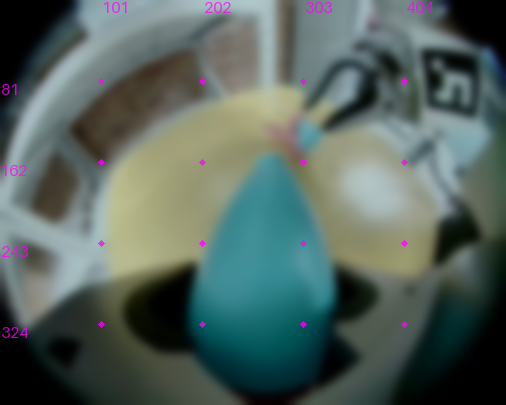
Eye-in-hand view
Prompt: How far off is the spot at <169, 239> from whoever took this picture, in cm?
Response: 12.0 cm

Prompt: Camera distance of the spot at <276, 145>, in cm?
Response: 17.9 cm

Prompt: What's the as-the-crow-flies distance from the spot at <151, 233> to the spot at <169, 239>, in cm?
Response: 3.3 cm

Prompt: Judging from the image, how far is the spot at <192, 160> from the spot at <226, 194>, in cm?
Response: 9.4 cm

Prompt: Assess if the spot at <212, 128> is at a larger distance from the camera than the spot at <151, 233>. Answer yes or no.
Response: yes

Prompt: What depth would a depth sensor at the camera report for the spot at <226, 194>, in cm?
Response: 14.3 cm

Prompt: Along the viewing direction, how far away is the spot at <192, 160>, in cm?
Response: 17.3 cm

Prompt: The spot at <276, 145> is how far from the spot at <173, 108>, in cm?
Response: 94.2 cm

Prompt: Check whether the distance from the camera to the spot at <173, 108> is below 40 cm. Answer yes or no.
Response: no

